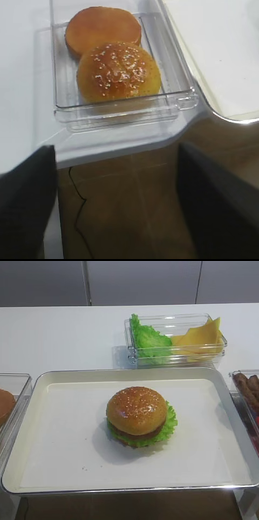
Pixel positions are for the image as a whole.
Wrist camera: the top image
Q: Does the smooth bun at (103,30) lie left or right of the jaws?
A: left
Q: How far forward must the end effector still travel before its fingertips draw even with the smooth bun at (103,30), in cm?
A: 25.6cm
